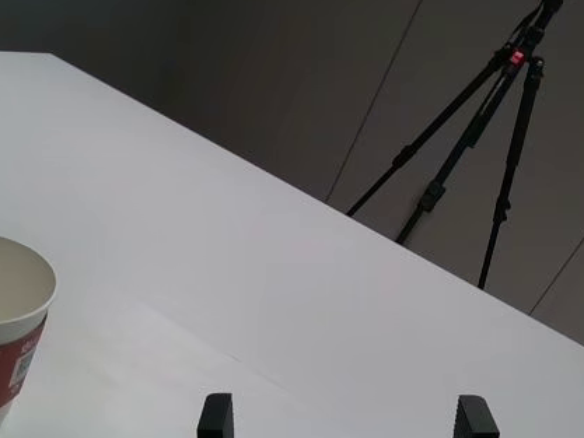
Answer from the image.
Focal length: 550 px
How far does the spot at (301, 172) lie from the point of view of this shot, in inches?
About 152.8 in

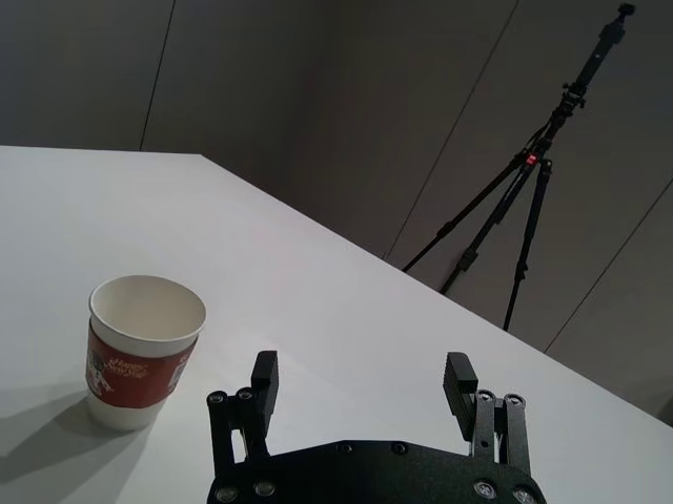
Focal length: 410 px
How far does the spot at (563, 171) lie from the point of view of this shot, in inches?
About 121.2 in

